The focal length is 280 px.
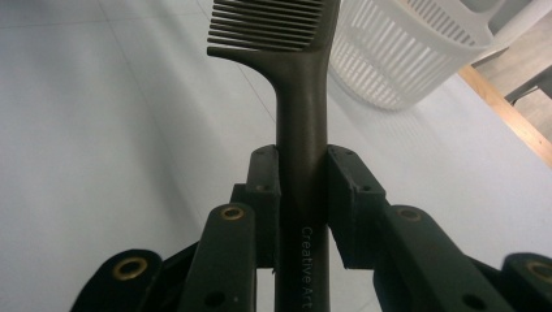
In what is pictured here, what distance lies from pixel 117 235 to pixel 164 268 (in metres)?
0.130

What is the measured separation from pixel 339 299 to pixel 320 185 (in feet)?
0.442

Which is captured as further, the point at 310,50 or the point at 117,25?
the point at 117,25

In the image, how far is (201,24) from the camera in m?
0.286

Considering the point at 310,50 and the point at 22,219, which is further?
the point at 22,219

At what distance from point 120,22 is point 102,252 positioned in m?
0.203

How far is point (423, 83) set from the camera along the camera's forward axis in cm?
25.9

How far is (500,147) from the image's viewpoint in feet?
1.094

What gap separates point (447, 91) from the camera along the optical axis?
36.0cm

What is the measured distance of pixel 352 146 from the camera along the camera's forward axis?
0.862ft

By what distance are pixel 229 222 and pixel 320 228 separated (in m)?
0.033

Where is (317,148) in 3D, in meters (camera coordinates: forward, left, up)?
(0.090, -0.013, 0.002)

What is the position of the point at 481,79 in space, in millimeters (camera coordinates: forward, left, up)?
(446, -326, 120)

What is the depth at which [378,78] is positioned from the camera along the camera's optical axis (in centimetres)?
26.8

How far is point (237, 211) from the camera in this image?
0.234 feet

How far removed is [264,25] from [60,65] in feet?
0.676

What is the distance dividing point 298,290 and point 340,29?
27.2cm

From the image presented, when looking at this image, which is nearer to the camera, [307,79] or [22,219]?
[307,79]

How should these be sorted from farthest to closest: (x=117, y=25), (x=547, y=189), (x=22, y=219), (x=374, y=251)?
(x=547, y=189) > (x=117, y=25) > (x=22, y=219) > (x=374, y=251)

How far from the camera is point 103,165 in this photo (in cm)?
18.7

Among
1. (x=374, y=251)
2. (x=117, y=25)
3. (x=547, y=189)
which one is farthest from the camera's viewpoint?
(x=547, y=189)

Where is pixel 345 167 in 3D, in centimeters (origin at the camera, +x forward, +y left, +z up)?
(8.4, -2.1, -0.3)

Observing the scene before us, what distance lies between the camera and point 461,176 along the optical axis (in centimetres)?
28.8
